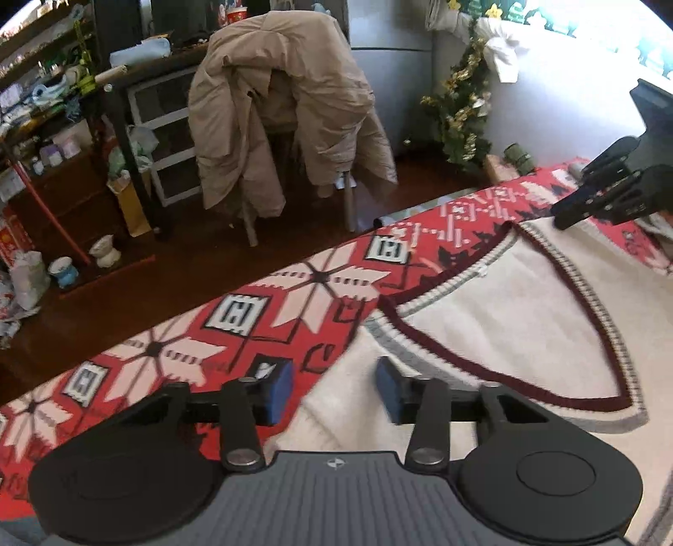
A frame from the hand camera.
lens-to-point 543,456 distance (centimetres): 5
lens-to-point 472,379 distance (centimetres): 16
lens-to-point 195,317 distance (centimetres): 21
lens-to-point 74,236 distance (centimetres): 99
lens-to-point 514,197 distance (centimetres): 32
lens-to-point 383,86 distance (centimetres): 123
